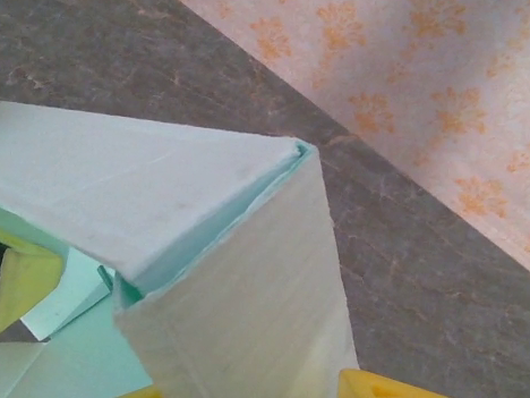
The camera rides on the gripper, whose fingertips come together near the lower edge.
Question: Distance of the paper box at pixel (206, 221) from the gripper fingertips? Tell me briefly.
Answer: My estimate: 43 millimetres.

